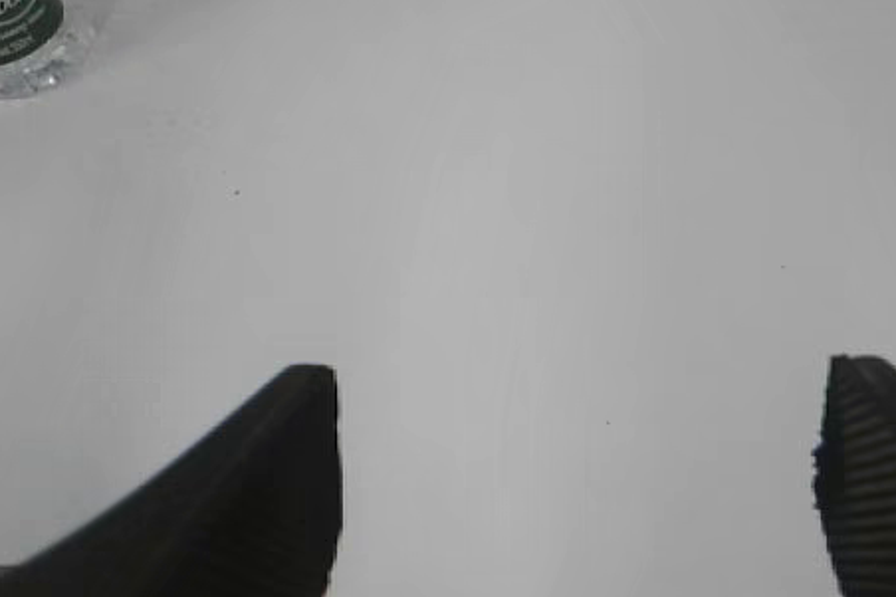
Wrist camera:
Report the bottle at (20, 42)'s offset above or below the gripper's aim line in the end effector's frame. Down 3.4cm.
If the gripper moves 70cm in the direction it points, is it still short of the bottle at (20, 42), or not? No.
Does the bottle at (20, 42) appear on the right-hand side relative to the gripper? No.
